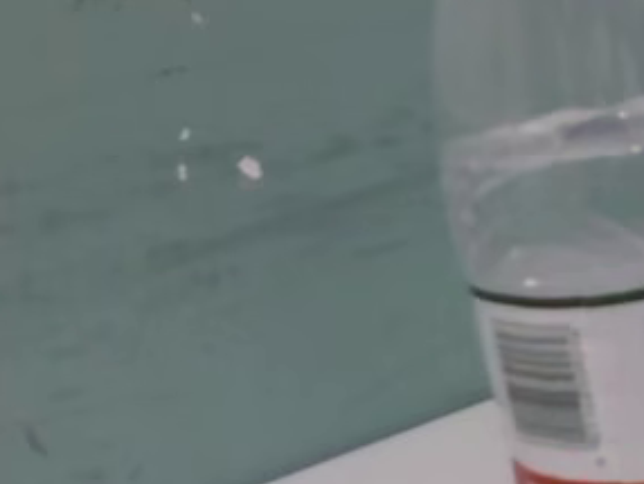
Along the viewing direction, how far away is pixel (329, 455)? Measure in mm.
Roughly 560 mm.
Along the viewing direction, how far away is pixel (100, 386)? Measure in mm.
Roughly 520 mm.
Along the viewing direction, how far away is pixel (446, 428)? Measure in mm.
Roughly 558 mm.
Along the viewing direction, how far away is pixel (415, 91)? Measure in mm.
Roughly 554 mm.
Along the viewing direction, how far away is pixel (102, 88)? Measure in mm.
Roughly 507 mm.
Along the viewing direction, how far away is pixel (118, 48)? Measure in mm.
Roughly 508 mm.
